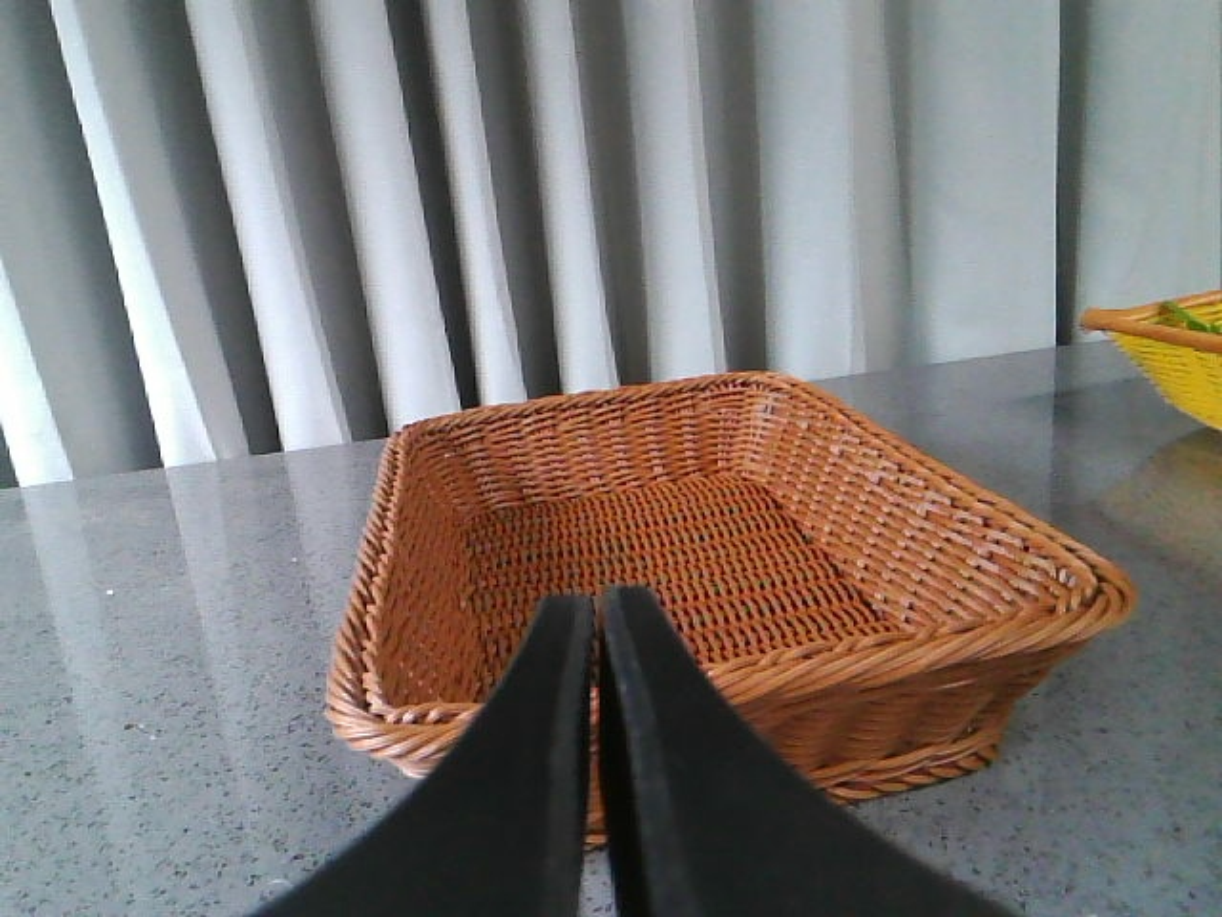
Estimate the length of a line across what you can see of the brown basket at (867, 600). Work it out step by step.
Physical size ≈ 25.8 cm
Edges: (360, 560), (1130, 605)
Size in the image = √((1130 − 360)² + (605 − 560)²) = 771 px
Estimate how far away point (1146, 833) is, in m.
0.272
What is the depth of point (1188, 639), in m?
0.368
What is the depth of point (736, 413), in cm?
56.2
